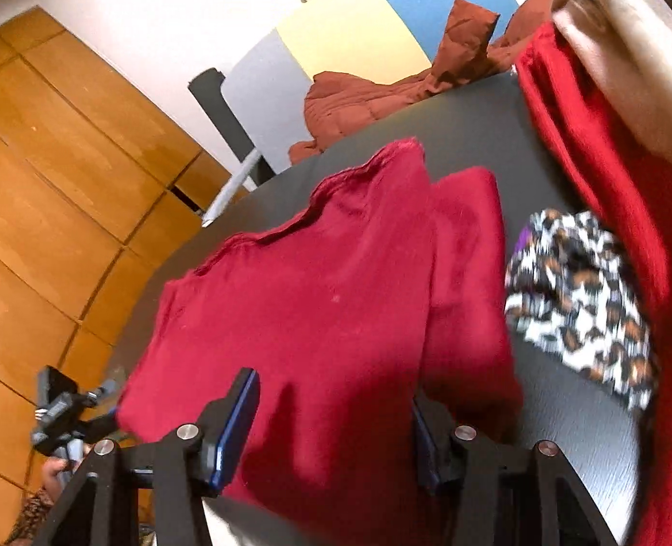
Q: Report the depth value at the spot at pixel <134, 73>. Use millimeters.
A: 1076 millimeters
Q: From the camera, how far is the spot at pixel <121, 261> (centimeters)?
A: 100.8 centimeters
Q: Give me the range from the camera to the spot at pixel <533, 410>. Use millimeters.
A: 113 millimeters
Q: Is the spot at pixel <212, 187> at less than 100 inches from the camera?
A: yes
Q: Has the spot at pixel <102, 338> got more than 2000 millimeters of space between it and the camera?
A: no
